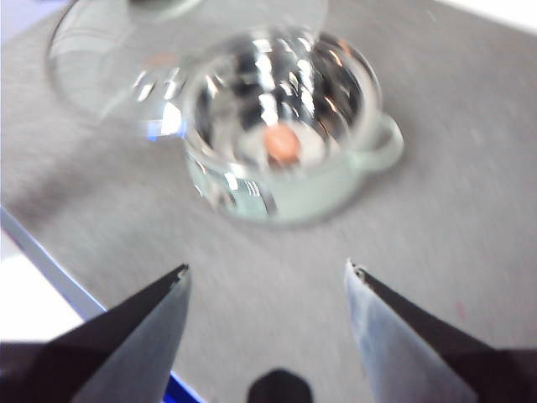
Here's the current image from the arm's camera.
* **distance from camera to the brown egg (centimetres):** 48.5
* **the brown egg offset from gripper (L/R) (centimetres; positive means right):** +0.9
